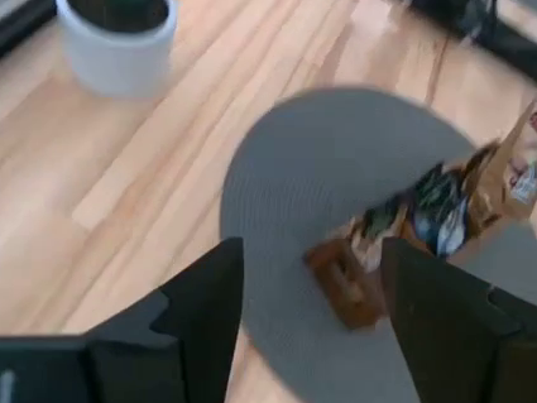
Question: If the gripper needs to retreat from the potted plant, does it go right or left from the camera's viewpoint?
Answer: right

Question: Could the gripper sweep through the whole right half of the photo and hit the white plant pot seen at [118, 61]?
Answer: no

